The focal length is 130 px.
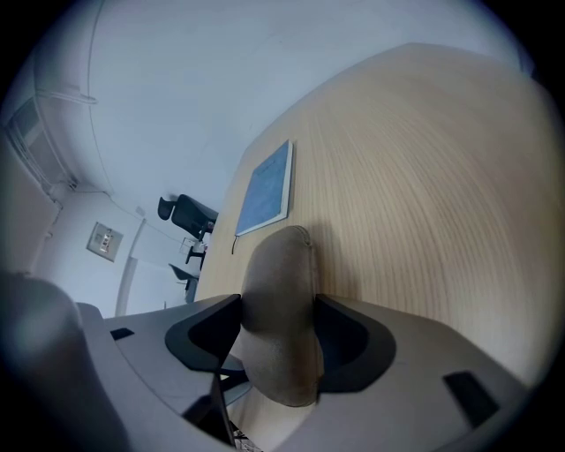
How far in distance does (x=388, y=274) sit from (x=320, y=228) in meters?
0.090

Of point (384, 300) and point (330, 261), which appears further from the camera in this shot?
point (330, 261)

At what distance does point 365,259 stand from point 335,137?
0.712ft

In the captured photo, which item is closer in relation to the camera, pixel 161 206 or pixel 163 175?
pixel 163 175

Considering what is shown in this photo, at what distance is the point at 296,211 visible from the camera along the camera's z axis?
0.201 m

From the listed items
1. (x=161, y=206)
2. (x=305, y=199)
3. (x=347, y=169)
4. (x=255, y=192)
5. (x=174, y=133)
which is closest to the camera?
(x=347, y=169)

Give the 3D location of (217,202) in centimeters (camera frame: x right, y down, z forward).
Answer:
(-63.3, -26.6, 123.3)

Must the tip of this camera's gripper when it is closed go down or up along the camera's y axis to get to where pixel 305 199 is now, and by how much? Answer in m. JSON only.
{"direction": "up", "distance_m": 0.097}

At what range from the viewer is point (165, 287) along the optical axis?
1.410 meters

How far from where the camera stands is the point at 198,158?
0.768 m

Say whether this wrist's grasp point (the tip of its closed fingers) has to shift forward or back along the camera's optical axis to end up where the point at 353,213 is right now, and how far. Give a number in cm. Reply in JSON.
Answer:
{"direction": "forward", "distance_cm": 2.9}

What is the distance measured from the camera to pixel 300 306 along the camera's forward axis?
8.6 cm

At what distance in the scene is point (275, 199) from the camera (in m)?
0.230

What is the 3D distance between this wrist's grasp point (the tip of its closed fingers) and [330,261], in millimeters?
67

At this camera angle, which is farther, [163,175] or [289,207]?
[163,175]

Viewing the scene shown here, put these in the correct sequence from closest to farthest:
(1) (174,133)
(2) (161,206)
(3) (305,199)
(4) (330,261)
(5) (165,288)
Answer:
(4) (330,261) < (3) (305,199) < (1) (174,133) < (2) (161,206) < (5) (165,288)

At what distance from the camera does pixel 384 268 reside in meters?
0.095

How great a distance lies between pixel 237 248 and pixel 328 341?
0.250 m

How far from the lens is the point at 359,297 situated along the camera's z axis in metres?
0.099

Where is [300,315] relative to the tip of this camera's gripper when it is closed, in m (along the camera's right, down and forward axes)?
(0.020, 0.008, -0.022)

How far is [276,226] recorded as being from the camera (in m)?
0.217

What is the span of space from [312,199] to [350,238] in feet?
0.277

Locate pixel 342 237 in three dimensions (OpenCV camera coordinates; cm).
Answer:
(6.4, 0.8, 13.5)

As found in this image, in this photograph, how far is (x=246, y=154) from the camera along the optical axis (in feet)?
1.948

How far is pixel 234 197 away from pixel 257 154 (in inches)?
7.70

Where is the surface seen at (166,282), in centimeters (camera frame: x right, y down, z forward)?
(-159.3, 73.9, 143.4)

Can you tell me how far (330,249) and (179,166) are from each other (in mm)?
1195
